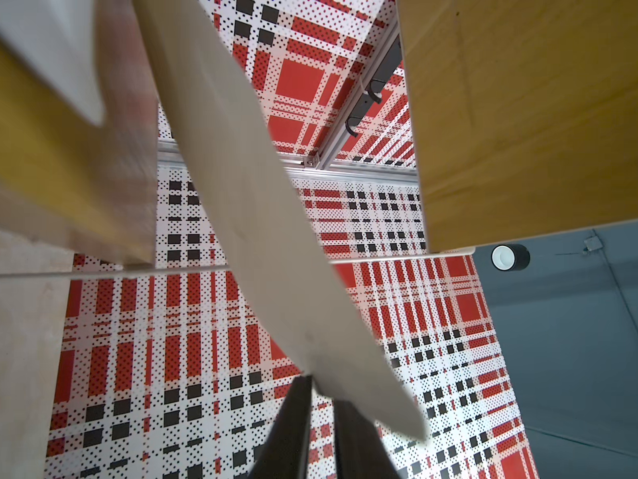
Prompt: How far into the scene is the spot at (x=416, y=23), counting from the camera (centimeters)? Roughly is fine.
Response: Around 20 cm.

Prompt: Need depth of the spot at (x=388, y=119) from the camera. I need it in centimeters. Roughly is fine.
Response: The depth is 57 cm.

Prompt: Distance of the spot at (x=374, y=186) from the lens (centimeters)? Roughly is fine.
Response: Approximately 75 cm.

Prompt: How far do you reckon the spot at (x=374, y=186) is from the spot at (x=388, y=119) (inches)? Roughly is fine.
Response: That's roughly 8 in.

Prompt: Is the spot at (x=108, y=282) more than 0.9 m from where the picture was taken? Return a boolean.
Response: False

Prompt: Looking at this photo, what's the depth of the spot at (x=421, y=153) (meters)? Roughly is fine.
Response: Somewhere near 0.19 m.

